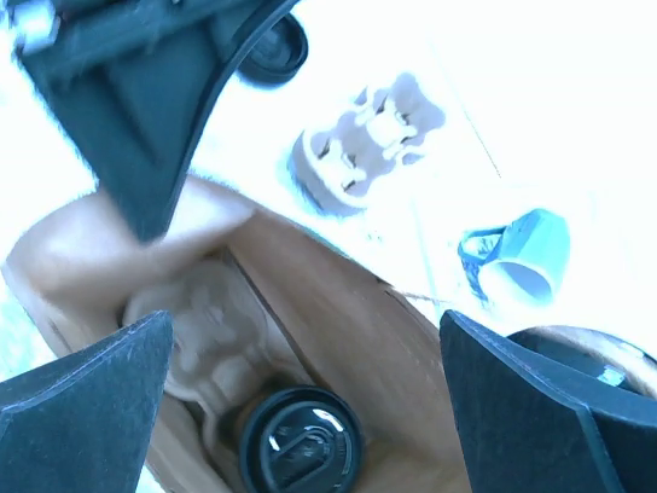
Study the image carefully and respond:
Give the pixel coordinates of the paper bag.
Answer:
(327, 311)

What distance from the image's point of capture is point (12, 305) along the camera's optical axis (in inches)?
14.78

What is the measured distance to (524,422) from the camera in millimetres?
91

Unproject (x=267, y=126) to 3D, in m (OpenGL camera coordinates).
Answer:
(-0.069, 0.136, -0.540)

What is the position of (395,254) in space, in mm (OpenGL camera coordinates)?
(78, -9, -564)

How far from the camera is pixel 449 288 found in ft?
1.92

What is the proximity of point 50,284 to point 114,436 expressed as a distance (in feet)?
0.45

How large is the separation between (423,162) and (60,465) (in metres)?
0.59

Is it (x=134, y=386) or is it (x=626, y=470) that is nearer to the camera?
(x=626, y=470)

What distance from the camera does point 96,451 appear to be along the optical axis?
3.68 inches

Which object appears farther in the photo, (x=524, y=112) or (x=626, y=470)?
(x=524, y=112)

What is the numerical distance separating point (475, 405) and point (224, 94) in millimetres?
484

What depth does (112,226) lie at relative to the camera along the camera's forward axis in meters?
0.21

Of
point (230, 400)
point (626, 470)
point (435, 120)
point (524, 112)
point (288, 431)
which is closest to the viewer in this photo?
point (626, 470)

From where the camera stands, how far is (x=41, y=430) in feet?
0.24

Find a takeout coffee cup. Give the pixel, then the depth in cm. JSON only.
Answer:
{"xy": [297, 450], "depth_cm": 34.2}

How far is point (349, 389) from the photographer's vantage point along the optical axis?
0.41m

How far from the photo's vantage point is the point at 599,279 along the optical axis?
64.6 cm

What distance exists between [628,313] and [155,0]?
2.236 ft
